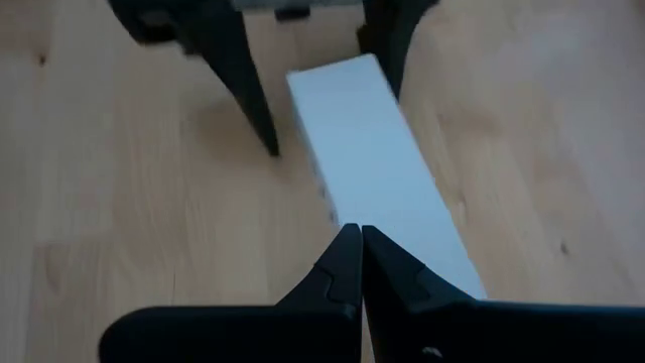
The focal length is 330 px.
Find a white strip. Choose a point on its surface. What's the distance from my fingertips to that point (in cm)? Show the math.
Where the fingertips would meet: at (356, 238), depth ≈ 10.9 cm
White strip: at (375, 175), depth ≈ 16.8 cm
Ahead = object depth − fingertip depth = 16.8 − 10.9 = 5.9 cm
Right of the fingertips ≈ 1.6 cm
Down from the fingertips ≈ -2.2 cm
Total distance = √(ahead² + right² + down²) = √(5.9² + 1.6² + (-2.2)²) = 6.5 cm
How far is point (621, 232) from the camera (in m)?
0.207
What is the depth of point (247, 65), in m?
0.165
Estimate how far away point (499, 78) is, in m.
0.246
